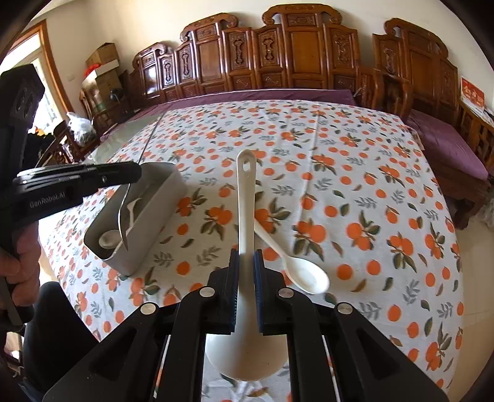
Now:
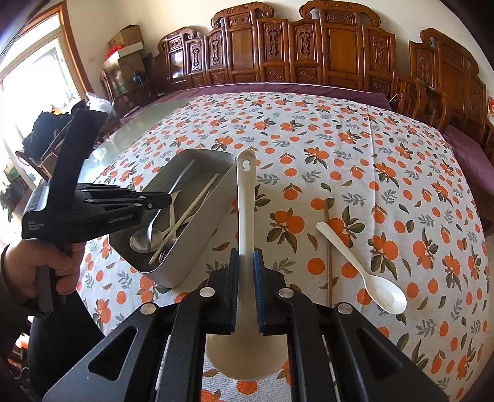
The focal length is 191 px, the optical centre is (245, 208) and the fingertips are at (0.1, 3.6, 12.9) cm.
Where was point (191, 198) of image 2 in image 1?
[145, 203]
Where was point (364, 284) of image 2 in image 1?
[285, 266]
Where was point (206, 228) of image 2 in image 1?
[154, 225]
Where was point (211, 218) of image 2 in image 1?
[157, 217]
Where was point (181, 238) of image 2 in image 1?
[131, 233]
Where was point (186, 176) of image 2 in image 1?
[144, 185]
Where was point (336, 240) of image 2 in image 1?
[258, 228]
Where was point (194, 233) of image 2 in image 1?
[143, 229]
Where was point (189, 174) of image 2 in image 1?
[147, 184]
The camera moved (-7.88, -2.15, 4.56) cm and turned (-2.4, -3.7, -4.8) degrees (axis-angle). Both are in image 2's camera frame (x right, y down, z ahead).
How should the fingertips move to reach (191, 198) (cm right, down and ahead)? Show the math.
In image 1: (145, 203)
Lens distortion: too large to triangulate
Depth by eye ≈ 31.0 cm
Right of the camera ≈ -9.2 cm
Down from the camera ≈ -1.8 cm
Offset = (right, down, depth) - fingertips = (-9.2, -1.8, 31.0) - (0.1, 3.6, 12.9) = (-9.3, -5.4, 18.1) cm
Between the fingers? no
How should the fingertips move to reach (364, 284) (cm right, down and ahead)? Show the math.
In image 1: (285, 266)
Lens distortion: too large to triangulate
Depth by eye ≈ 17.4 cm
Right of the camera ≈ 13.6 cm
Down from the camera ≈ 8.6 cm
Offset = (right, down, depth) - fingertips = (13.6, 8.6, 17.4) - (0.1, 3.6, 12.9) = (13.5, 5.0, 4.5) cm
Between the fingers? no
